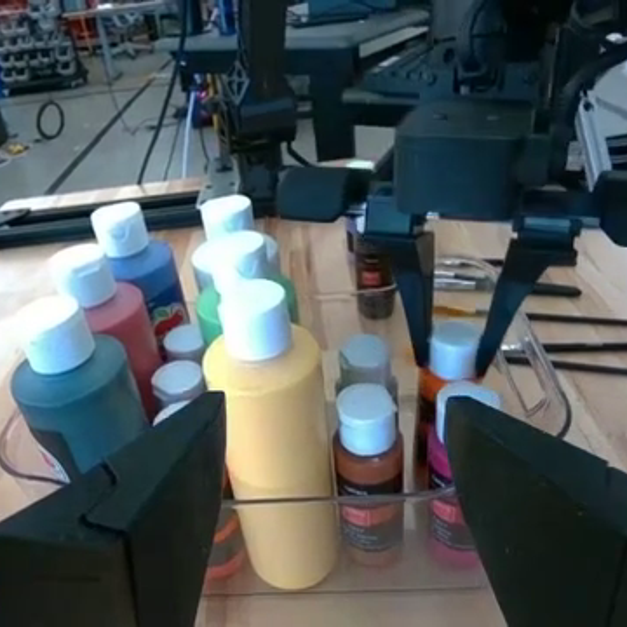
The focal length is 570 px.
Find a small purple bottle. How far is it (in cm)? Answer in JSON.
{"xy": [143, 263], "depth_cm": 31.5}
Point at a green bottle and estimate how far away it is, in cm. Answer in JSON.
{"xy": [239, 258], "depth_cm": 25.4}
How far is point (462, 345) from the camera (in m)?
0.282
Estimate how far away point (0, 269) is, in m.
0.663
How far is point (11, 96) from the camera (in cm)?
483.5
